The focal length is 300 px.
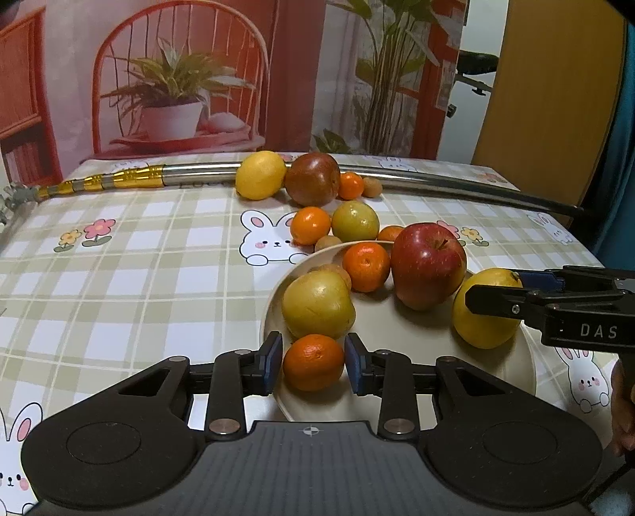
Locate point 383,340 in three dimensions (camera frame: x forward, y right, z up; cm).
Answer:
(19.7, 5.1, -5.0)

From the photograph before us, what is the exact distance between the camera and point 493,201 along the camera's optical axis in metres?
0.426

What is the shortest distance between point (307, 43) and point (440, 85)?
0.380m

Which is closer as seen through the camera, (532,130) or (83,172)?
(83,172)

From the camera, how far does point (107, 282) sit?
0.697 feet

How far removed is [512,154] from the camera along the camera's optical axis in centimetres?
54.4

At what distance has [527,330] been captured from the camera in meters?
0.215

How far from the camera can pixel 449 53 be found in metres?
0.568

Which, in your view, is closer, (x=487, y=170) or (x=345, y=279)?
(x=345, y=279)

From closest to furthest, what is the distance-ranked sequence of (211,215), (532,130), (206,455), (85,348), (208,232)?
(206,455), (85,348), (208,232), (211,215), (532,130)

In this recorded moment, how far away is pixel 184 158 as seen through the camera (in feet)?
1.416

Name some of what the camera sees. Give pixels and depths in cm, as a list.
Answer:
- orange tangerine (313,366): 13.4 cm
- green pear (355,220): 26.3 cm
- cream plate (397,337): 19.9 cm
- yellow-green pear (317,303): 16.4 cm
- curved metal rod (456,184): 39.9 cm
- dark red apple (312,178): 30.2 cm

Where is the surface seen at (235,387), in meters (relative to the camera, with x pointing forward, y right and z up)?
(0.079, -0.022, -0.035)

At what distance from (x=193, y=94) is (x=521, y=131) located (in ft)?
2.455

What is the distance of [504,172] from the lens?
0.580 metres

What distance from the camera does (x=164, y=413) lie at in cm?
6.1

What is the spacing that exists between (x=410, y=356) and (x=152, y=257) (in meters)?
0.232

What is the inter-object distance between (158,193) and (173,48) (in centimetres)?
39.1
